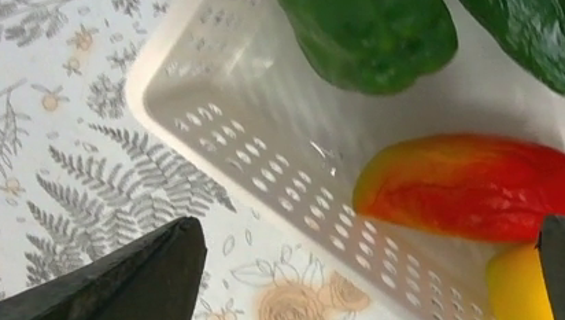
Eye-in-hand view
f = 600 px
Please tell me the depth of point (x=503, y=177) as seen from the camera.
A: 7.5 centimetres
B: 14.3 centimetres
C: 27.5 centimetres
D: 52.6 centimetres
C
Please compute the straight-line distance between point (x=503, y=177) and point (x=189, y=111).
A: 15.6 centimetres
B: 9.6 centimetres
A
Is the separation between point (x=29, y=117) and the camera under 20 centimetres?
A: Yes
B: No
B
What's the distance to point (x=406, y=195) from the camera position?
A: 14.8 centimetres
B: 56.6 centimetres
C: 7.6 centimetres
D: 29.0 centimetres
D
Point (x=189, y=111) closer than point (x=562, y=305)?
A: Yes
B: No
B
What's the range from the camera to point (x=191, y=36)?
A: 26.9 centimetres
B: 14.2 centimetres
A
